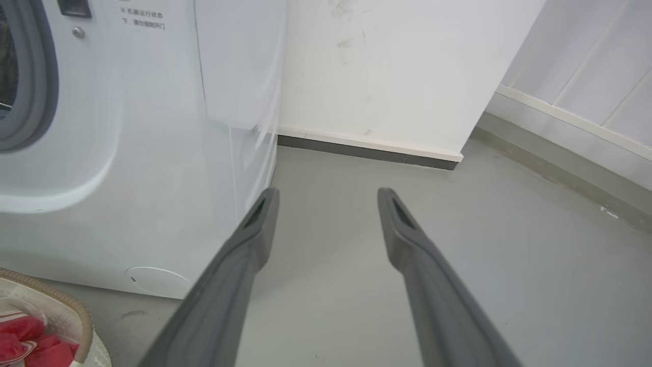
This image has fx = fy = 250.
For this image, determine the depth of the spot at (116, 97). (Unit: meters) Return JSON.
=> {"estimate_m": 0.210}
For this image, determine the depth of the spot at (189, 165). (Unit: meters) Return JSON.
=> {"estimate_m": 0.250}
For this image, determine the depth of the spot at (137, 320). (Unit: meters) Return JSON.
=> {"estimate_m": 0.434}
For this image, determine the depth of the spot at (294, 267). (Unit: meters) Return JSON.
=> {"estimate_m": 0.566}
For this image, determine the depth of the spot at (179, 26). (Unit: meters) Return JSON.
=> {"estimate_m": 0.172}
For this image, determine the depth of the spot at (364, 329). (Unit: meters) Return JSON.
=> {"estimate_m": 0.489}
